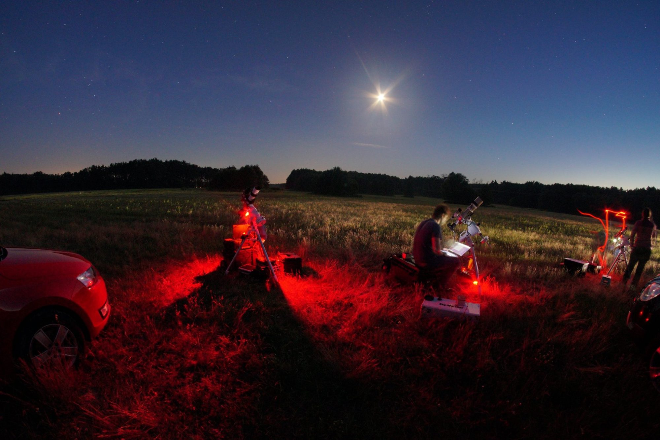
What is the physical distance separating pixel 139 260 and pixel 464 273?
8445 mm

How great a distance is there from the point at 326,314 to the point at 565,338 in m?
3.77

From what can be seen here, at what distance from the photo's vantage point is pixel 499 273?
26.2 ft

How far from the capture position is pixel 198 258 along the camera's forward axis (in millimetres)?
7859

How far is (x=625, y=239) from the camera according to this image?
325 inches

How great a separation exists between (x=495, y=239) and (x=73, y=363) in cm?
1801

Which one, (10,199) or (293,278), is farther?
(10,199)

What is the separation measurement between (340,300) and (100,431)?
148 inches

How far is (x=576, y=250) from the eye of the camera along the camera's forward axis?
13.8 meters

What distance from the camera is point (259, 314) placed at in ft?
16.1

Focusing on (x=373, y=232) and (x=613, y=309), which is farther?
(x=373, y=232)

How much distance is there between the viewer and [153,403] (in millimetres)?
2979

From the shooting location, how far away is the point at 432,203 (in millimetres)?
68812

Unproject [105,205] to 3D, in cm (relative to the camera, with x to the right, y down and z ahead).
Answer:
(-1934, -122, 2447)

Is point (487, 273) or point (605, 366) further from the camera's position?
point (487, 273)

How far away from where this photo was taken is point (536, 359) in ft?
12.8

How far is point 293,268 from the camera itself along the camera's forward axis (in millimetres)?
6945

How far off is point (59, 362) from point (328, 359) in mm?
2957

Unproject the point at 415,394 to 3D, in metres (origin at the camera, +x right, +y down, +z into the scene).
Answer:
(0.98, 2.00, 3.25)

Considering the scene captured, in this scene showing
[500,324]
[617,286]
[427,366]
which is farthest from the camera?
[617,286]

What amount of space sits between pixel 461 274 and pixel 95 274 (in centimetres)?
688

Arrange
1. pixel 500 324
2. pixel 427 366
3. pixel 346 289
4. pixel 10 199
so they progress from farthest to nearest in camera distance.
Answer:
pixel 10 199 > pixel 346 289 > pixel 500 324 > pixel 427 366

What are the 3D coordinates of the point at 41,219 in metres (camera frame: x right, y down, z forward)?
(-15.58, -0.04, 15.30)
